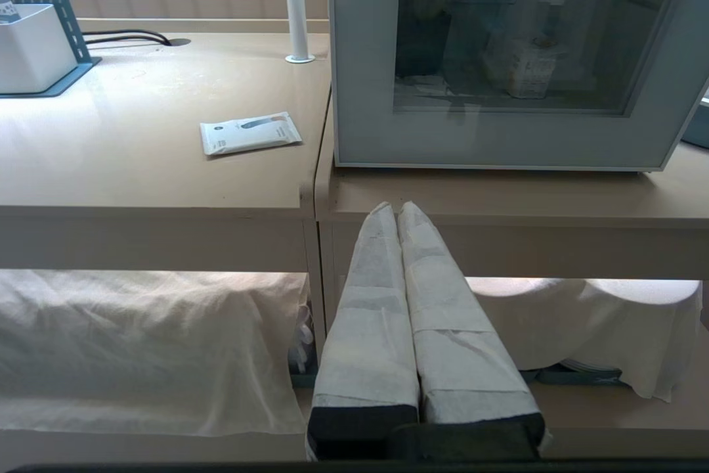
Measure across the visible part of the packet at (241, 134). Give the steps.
True size ≈ 12.2 cm
Edges: (202, 140), (295, 127)
Size in pixels = √((295 - 202)² + (140 - 127)²) = 94 px
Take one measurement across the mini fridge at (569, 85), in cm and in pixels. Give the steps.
True size ≈ 37.0 cm
Edges: (333, 85), (706, 85)
Size in pixels = 706 - 333 = 373 px
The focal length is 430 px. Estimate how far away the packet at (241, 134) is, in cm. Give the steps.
Depth = focal length · true size / size in pixels = 430 · 12.2 / 94 = 55.8 cm
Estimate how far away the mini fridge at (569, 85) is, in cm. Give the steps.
Depth = focal length · true size / size in pixels = 430 · 37.0 / 373 = 42.7 cm
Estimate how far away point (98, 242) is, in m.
0.48
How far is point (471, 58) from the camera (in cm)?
41.7
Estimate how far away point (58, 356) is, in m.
0.79
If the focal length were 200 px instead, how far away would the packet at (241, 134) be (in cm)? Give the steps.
Depth = focal length · true size / size in pixels = 200 · 12.2 / 94 = 26.0 cm
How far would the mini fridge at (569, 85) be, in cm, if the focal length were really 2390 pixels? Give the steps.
Depth = focal length · true size / size in pixels = 2390 · 37.0 / 373 = 237.1 cm
